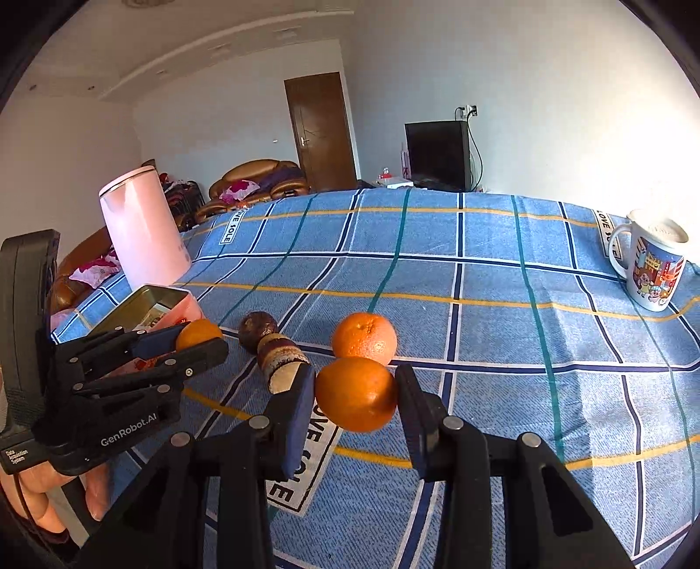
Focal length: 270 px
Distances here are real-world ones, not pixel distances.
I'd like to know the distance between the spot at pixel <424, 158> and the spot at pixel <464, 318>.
about 186.5 cm

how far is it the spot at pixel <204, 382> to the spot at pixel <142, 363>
about 6.3 cm

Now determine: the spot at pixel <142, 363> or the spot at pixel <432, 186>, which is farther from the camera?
the spot at pixel <432, 186>

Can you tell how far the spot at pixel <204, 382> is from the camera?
about 20.1 cm

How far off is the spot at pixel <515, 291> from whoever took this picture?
about 23.6 cm

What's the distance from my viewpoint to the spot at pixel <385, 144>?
about 273.3 cm

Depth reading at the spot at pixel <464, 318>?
about 22.1 cm

